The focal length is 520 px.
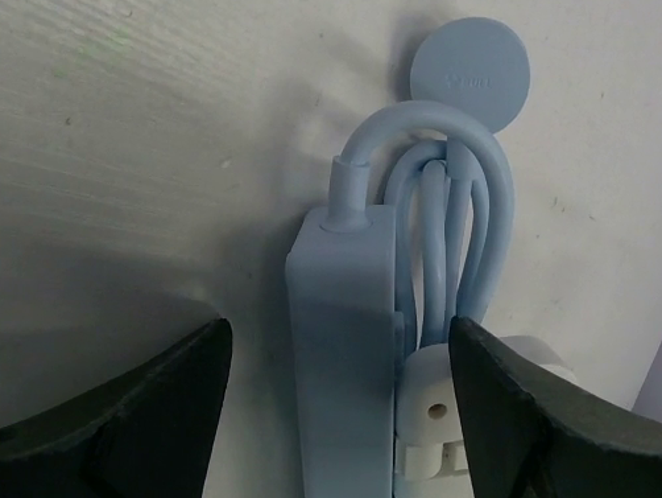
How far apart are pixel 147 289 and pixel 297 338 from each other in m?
0.04

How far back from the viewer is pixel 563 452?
68 millimetres

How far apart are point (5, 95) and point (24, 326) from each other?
0.160ft

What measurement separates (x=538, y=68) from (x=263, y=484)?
20.1cm

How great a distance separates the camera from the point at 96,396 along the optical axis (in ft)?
0.31

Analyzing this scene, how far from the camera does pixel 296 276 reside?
0.13m

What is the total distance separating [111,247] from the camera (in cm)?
12.2

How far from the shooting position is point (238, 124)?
13.2cm

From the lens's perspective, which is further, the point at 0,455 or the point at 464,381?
the point at 464,381

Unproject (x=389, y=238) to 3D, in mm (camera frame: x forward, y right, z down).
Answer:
(131, 15, -3)

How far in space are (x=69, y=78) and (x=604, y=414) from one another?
0.12 m

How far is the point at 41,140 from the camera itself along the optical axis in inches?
4.16

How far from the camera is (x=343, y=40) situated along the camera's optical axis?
0.14 m

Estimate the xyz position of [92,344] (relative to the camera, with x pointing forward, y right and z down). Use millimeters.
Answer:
(128, -57, 23)

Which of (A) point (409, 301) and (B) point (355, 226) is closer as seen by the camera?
(B) point (355, 226)

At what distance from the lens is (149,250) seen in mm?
129

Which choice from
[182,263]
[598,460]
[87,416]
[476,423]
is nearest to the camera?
[598,460]

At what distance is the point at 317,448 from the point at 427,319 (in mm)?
53

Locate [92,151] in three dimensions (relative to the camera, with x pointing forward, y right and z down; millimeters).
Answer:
(113, -51, -21)

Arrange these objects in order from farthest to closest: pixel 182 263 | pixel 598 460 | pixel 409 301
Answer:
pixel 409 301 > pixel 182 263 > pixel 598 460

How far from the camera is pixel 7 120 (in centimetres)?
10.1

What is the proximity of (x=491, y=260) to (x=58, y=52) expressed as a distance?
12.6 centimetres
